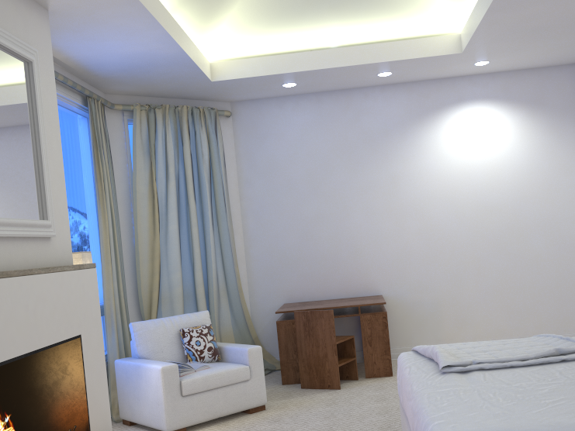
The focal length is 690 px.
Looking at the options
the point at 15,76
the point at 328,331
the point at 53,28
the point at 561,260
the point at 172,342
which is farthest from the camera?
the point at 561,260

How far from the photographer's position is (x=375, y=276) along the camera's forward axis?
6248 millimetres

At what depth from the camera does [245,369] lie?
15.2ft

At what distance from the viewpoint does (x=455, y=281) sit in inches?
243

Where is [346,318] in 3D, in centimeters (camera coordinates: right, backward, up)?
(54, -626, -94)

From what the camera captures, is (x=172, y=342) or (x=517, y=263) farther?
(x=517, y=263)

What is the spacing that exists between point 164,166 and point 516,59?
3.09 metres

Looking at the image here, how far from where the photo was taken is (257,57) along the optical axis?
557cm

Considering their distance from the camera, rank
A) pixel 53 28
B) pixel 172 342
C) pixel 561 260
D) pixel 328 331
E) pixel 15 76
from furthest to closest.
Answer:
pixel 561 260 → pixel 328 331 → pixel 172 342 → pixel 53 28 → pixel 15 76

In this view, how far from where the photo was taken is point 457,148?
20.4 feet

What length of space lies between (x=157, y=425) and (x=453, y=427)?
266cm

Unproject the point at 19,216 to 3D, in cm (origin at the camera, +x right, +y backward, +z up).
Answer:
(-122, -316, -1)

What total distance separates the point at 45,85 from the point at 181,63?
1.52 meters

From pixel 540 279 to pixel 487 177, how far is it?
3.39 ft

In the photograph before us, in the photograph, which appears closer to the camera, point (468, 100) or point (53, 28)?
point (53, 28)

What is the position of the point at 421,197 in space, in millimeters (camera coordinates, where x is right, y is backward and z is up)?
(1219, -6232, 164)

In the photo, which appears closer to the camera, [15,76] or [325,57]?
[15,76]

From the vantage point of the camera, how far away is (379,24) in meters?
5.48

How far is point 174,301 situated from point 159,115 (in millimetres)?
1577

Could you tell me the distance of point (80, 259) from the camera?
3.88 m

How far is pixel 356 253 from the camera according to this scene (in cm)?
627

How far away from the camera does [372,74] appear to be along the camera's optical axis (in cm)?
587

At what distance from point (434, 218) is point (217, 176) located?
198 centimetres
